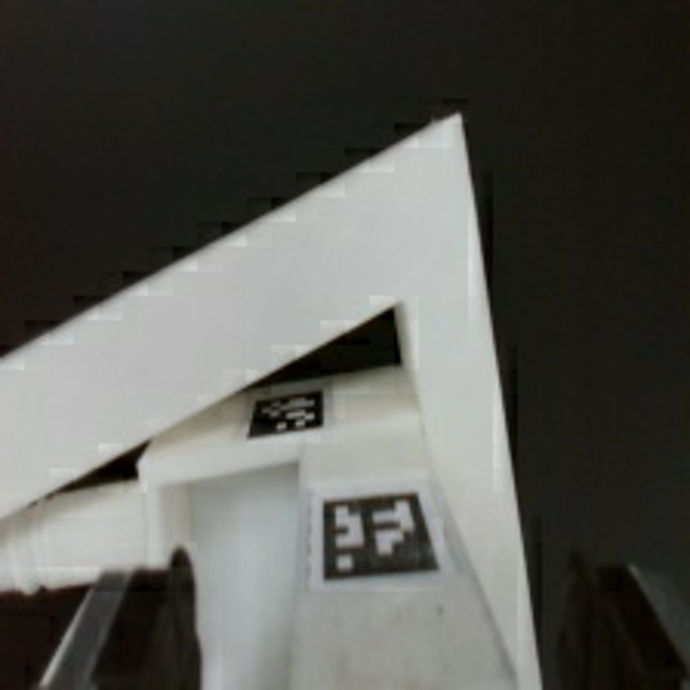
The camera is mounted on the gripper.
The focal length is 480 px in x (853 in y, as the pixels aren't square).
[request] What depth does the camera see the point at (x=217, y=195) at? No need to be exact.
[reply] 14 centimeters
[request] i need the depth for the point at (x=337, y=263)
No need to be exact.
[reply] 12 centimeters
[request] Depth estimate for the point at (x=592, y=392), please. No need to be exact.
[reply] 16 centimeters
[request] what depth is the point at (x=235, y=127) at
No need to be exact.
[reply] 14 centimeters
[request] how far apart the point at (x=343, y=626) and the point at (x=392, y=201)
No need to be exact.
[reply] 6 centimeters
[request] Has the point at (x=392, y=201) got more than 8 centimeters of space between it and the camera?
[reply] yes
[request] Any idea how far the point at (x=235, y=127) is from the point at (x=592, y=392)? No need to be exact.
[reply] 12 centimeters
